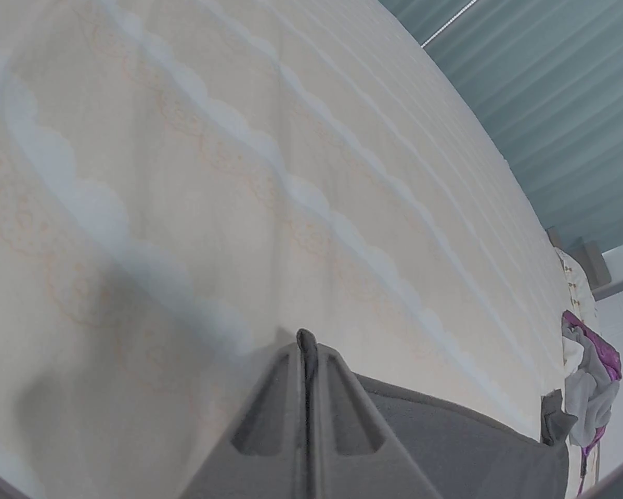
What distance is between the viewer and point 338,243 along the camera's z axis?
0.134 m

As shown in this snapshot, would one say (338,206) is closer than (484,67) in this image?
Yes

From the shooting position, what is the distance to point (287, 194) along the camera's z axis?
0.409ft

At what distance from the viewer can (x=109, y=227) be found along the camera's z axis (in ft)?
0.241

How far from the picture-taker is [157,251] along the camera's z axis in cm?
8.1

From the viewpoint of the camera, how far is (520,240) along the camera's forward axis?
465 millimetres

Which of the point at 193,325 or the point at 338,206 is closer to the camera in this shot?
the point at 193,325

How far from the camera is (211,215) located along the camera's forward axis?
9.8 centimetres

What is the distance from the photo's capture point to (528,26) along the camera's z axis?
2.304ft

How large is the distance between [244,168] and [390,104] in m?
0.220

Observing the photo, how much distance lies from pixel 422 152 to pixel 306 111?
156mm

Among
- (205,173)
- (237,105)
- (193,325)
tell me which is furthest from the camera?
(237,105)

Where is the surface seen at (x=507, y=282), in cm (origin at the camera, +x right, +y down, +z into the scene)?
(25.3, 4.9, 30.4)

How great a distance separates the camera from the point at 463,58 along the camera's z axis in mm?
916

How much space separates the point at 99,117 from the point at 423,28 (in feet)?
4.426

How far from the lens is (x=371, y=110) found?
0.221 metres

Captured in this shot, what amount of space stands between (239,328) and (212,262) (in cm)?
2.5

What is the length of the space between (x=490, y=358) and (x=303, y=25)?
1.188ft

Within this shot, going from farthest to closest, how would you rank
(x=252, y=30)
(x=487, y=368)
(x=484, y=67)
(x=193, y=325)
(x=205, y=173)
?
(x=484, y=67)
(x=487, y=368)
(x=252, y=30)
(x=205, y=173)
(x=193, y=325)

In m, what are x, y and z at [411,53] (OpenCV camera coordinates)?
(0.256, -0.485, 0.546)

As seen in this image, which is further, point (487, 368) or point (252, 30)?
point (487, 368)

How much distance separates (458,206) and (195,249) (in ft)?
0.897

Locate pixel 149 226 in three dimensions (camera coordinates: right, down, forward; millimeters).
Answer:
(-54, -7, 82)
